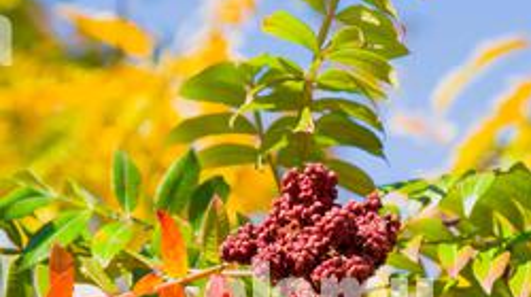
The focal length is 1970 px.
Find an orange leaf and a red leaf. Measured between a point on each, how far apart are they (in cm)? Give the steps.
Orange leaf: at (58, 283), depth ≈ 100.2 cm
Red leaf: at (173, 247), depth ≈ 100.5 cm
Offset across the image ≈ 6.1 cm
Depth offset = 100.5 − 100.2 = 0.3 cm
Distance = √(offset across the image² + depth offset²) = √(6.1² + 0.3²) = 6.1 cm
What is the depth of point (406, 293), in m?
1.103
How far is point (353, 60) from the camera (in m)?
1.134
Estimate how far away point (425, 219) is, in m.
1.133
